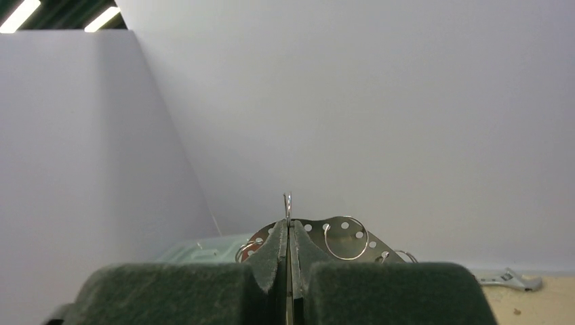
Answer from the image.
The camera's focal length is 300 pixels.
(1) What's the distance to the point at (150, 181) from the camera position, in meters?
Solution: Roughly 0.944 m from the viewpoint.
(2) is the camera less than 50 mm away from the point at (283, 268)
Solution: No
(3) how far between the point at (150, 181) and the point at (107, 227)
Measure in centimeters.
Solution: About 18.7 cm apart.
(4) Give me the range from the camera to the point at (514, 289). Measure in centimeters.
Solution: It's roughly 62.4 cm from the lens.
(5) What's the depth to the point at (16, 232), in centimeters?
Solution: I'd say 65.5 cm.
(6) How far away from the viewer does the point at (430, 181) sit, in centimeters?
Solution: It's about 70.8 cm away.
